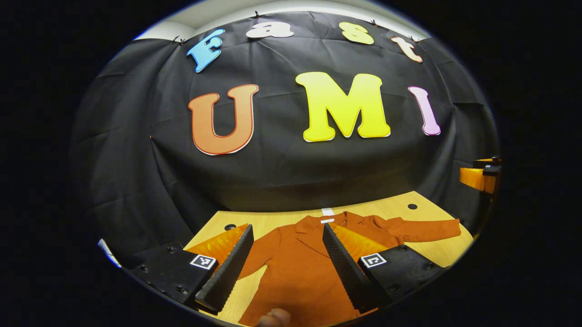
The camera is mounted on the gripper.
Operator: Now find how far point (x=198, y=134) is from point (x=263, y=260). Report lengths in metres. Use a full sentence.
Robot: As the crow flies, point (x=263, y=260) to point (x=198, y=134) is 0.564 m.
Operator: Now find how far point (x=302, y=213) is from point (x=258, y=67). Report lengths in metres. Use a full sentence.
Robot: As the crow flies, point (x=258, y=67) to point (x=302, y=213) is 0.712 m.
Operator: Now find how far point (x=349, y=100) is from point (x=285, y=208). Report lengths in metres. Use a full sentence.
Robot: As the crow flies, point (x=285, y=208) to point (x=349, y=100) is 0.550 m.
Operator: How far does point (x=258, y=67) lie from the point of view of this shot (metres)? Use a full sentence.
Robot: Relative to the camera, point (x=258, y=67) sits at a depth of 0.453 m.
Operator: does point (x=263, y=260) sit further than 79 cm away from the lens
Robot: No.
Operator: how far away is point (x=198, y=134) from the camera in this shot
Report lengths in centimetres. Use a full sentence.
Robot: From the viewpoint of this photo, point (x=198, y=134) is 49.2 cm away.
